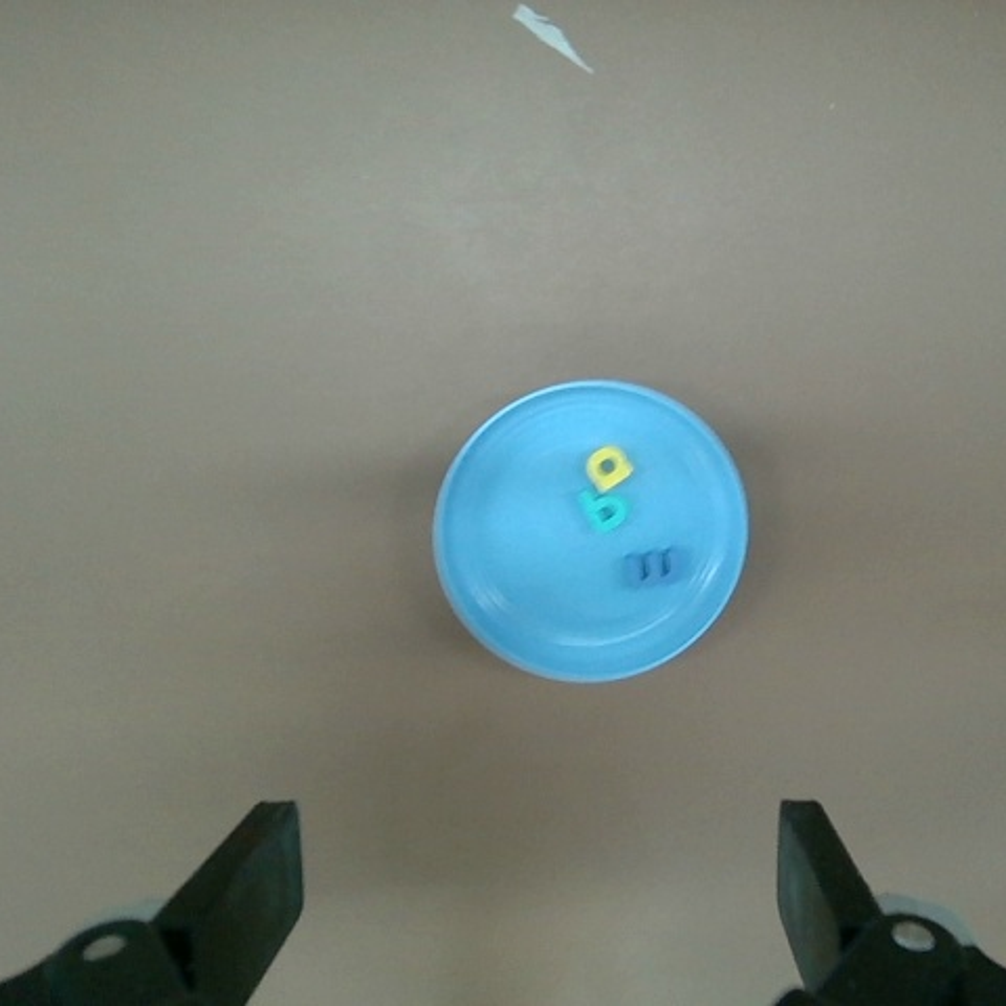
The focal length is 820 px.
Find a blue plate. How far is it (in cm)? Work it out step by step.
Position in the image: (594, 518)
Edge pixels: (434, 531), (747, 531)
Span in the image = 747 - 434 = 313 px
Real span ≈ 19.8 cm
Depth = focal length · real span / span in the image = 820 · 19.8 / 313 = 51.9 cm
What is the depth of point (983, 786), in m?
0.601
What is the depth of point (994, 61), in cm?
48.7
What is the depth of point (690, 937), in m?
0.612
